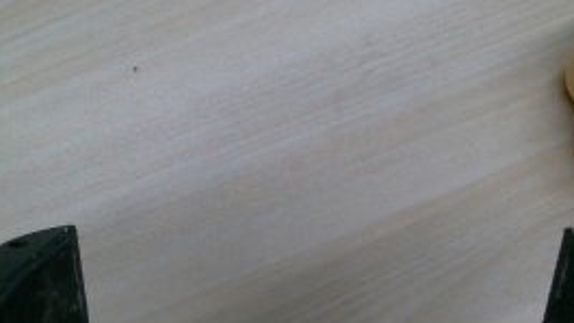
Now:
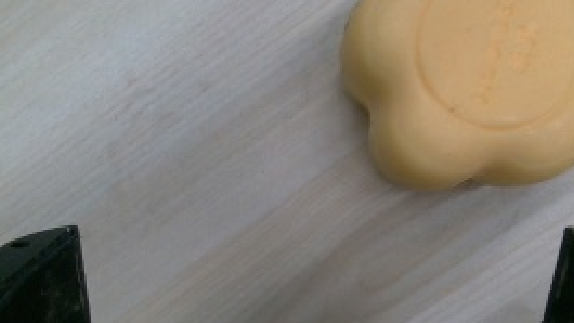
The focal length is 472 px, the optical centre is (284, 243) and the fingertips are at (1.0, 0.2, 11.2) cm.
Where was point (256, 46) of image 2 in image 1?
[485, 40]
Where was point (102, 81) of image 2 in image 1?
[342, 37]
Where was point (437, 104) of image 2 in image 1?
out of view
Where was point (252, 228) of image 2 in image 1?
[453, 195]
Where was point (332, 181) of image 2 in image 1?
[534, 168]
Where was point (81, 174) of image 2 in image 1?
[304, 111]
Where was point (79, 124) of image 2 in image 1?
[312, 68]
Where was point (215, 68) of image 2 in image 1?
[445, 50]
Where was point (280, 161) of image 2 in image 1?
[489, 141]
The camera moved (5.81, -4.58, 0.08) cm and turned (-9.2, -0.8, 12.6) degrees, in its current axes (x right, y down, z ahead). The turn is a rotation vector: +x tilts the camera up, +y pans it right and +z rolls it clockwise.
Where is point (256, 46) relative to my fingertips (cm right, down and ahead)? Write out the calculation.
In image 1: (485, 40)
Lens distortion: small
Corrected for the turn = (485, 40) rotated by (9.2, 0.8, -12.6) degrees = (450, -104)
Disparity in x = 450 − 256 = 194 px
Pixels from centre = 450 − 284 = 166 px
Depth = (focal length × move right − pixels from centre × move ahead) ÷ disparity = (472 × 5.81 − 166 × 0.08) ÷ 194 = (2742.32 − 13.28) ÷ 194 = 2729.04 ÷ 194 = 14.1 cm
Right of the camera = (x − centre x) × depth ÷ focal length = (256 − 284) × 14.1 ÷ 472 = -0.8 cm
Down from the camera = (y − centre y) × depth ÷ focal length = (46 − 243) × 14.1 ÷ 472 = -5.9 cm
Offset = (right, down, depth) − fingertips = (-0.8, -5.9, 14.1) − (1.0, 0.2, 11.2) = (-1.8, -6.1, 2.9) cm
If I closed now, would that point be between the fingertips? no
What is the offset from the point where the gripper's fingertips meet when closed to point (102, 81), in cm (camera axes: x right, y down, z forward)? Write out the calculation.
In image 1: (342, 37)
Lens distortion: small
Corrected for the turn = (342, 37) rotated by (9.2, 0.8, -12.6) degrees = (295, -70)
Disparity in x = 295 − 102 = 193 px
Pixels from centre = 295 − 284 = 11 px
Depth = (focal length × move right − pixels from centre × move ahead) ÷ disparity = (472 × 5.81 − 11 × 0.08) ÷ 193 = (2742.32 − 0.88) ÷ 193 = 2741.44 ÷ 193 = 14.2 cm
Right of the camera = (x − centre x) × depth ÷ focal length = (102 − 284) × 14.2 ÷ 472 = -5.5 cm
Down from the camera = (y − centre y) × depth ÷ focal length = (81 − 243) × 14.2 ÷ 472 = -4.9 cm
Offset = (right, down, depth) − fingertips = (-5.5, -4.9, 14.2) − (1.0, 0.2, 11.2) = (-6.5, -5.1, 3.0) cm
If I closed now, would that point be between the fingertips? no
